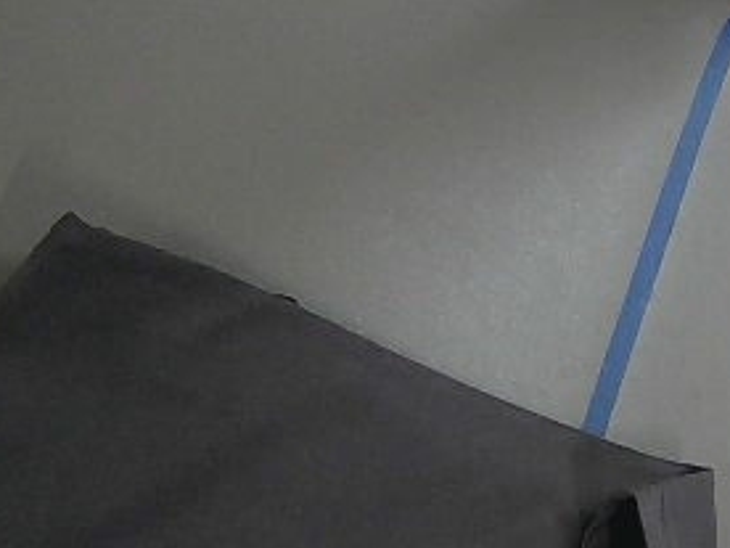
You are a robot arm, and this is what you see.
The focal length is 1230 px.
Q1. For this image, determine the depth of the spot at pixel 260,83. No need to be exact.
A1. Maybe 42 centimetres.

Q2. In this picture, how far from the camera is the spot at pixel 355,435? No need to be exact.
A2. 41 centimetres from the camera.

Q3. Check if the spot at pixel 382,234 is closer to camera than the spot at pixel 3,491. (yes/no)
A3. No

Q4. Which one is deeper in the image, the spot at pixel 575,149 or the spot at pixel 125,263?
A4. The spot at pixel 575,149 is further away.

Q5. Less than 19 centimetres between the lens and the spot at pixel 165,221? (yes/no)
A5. No

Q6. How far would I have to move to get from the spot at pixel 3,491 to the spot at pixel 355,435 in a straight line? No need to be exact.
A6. Around 11 centimetres.

